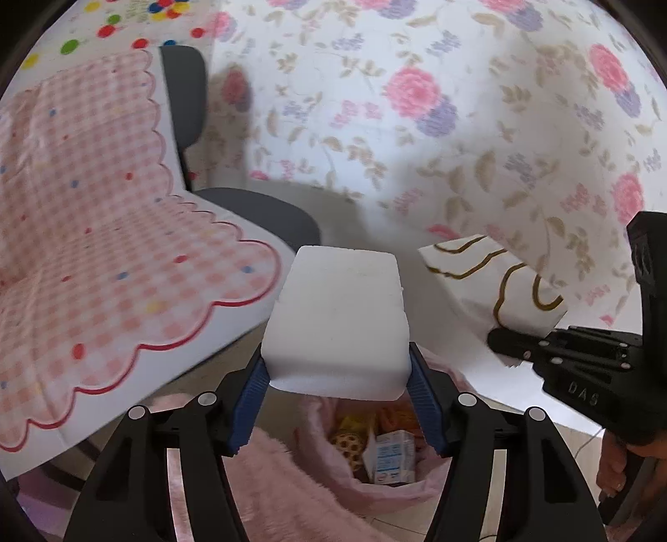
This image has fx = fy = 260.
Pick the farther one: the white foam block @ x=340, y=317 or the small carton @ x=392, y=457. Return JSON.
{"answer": "small carton"}
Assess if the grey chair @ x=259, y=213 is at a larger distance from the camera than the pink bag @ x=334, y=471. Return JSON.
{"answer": true}
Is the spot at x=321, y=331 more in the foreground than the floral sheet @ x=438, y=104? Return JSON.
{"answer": true}
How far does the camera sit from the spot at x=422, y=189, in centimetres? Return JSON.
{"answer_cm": 46.5}
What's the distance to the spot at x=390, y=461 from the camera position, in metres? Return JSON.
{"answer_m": 0.372}
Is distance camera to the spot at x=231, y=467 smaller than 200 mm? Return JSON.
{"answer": true}
